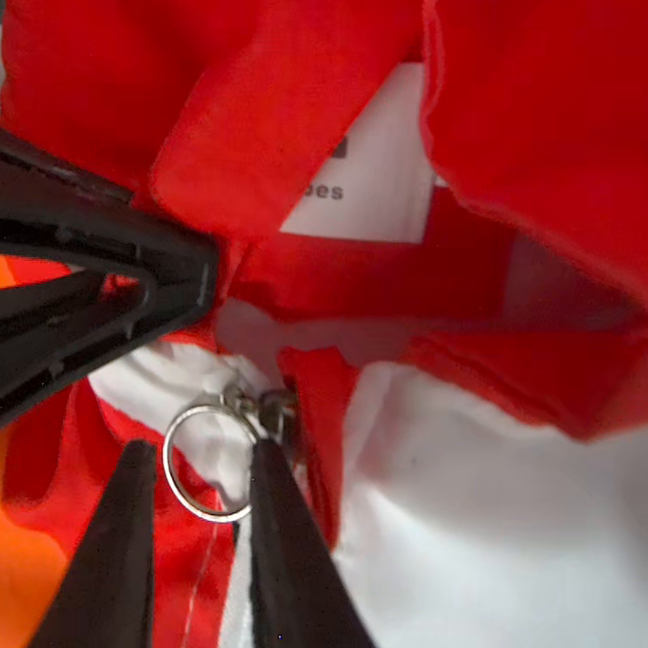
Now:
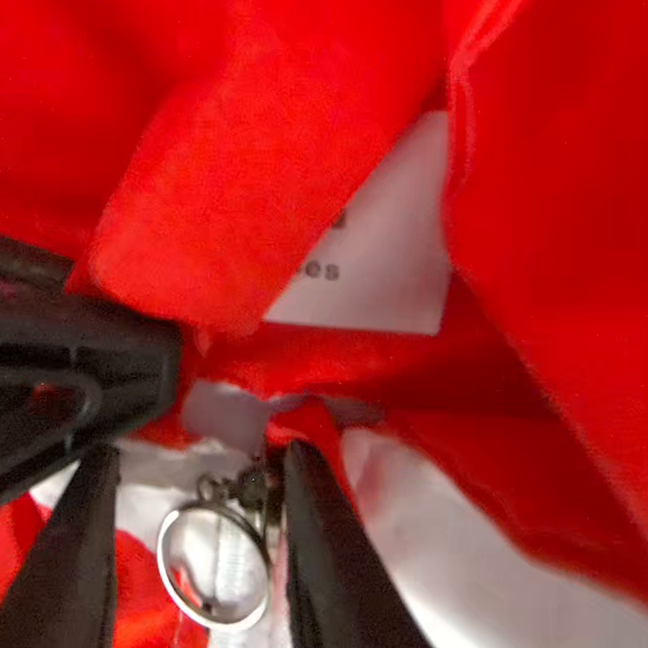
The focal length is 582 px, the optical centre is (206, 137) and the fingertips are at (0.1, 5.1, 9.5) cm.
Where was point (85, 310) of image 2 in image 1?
[146, 220]
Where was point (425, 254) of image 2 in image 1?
[408, 176]
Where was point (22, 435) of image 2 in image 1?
[94, 322]
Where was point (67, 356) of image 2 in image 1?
[133, 253]
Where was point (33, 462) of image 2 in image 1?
[101, 345]
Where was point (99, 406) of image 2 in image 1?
[154, 302]
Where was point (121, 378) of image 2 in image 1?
[171, 281]
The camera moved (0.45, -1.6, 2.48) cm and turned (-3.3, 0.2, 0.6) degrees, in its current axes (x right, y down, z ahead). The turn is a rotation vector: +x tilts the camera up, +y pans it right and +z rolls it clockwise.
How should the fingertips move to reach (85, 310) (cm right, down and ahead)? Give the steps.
Same point in image 1: (146, 220)
Lens distortion: small
Without the rotation = (146, 220) rotated by (3.3, -0.2, -0.6) degrees = (145, 187)
Parallax in y = 187 - 310 = -123 px
Pixels from centre = 187 - 137 = 50 px
Depth = (focal length * move down - pixels from centre * move ahead) / parallax = (582 * (-1.6) - 50 * 2.48) / (-123) = (-931.2 - 124) / (-123) = -1055.2 / (-123) = 8.6 cm
Right of the camera ≈ -1.8 cm
Down from the camera ≈ 2.4 cm
From the fingertips = (right, down, depth) - fingertips = (-1.8, 2.4, 8.6) - (0.1, 5.1, 9.5) = (-1.9, -2.7, -0.9) cm
Between the fingers? no
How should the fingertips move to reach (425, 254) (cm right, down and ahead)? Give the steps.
Same point in image 1: (408, 176)
Lens distortion: small
Without the rotation = (408, 176) rotated by (3.3, -0.2, -0.6) degrees = (406, 140)
Parallax in y = 140 - 254 = -114 px
Pixels from centre = 140 - 137 = 3 px
Depth = (focal length * move down - pixels from centre * move ahead) / parallax = (582 * (-1.6) - 3 * 2.48) / (-114) = (-931.2 - 7.44) / (-114) = -938.64 / (-114) = 8.2 cm
Right of the camera = (x - centre x) * depth / focal length = (425 - 206) * 8.2 / 582 = 3.1 cm
Down from the camera = (y - centre y) * depth / focal length = (254 - 137) * 8.2 / 582 = 1.6 cm
From the fingertips = (right, down, depth) - fingertips = (3.1, 1.6, 8.2) - (0.1, 5.1, 9.5) = (3.0, -3.5, -1.3) cm
Between the fingers? no
